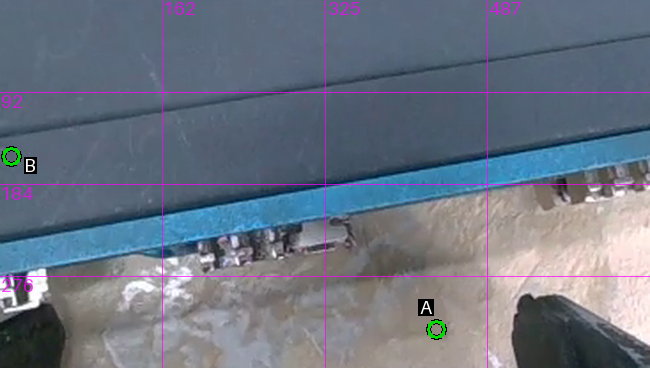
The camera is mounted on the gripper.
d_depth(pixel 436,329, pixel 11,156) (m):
0.046
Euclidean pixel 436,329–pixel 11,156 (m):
0.091
